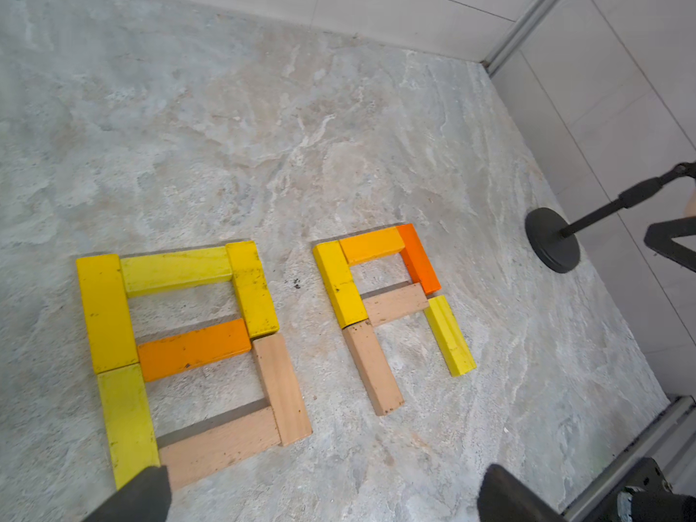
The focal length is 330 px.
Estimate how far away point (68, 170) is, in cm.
29.1
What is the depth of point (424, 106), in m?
0.56
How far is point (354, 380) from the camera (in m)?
0.33
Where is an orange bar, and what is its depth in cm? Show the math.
Location: (173, 354)
Edge pixels: (189, 332), (198, 366)
Size in pixels = √((198 - 189)² + (366 - 332)²) = 35 px
Real size ≈ 2.8 cm
Distance = focal length · real size / size in pixels = 330 · 2.8 / 35 = 26.4 cm
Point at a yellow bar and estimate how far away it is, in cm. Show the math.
Location: (257, 307)
Edge pixels: (237, 242), (265, 334)
Size in pixels = √((265 - 237)² + (334 - 242)²) = 96 px
Real size ≈ 8.8 cm
Distance = focal length · real size / size in pixels = 330 · 8.8 / 96 = 30.3 cm
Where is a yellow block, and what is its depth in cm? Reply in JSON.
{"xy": [130, 431], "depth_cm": 23.4}
